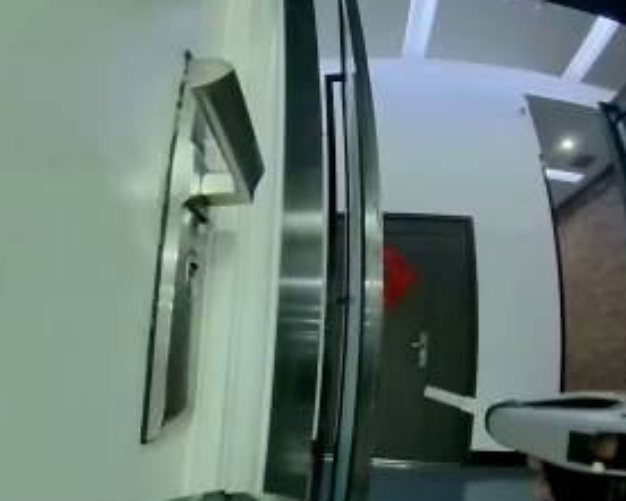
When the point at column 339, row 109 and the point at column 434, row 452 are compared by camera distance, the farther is the point at column 434, row 452.
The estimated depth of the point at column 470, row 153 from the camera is 374.6 centimetres.
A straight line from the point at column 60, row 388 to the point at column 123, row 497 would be 10.1 centimetres long.
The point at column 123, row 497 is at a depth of 15.9 centimetres.
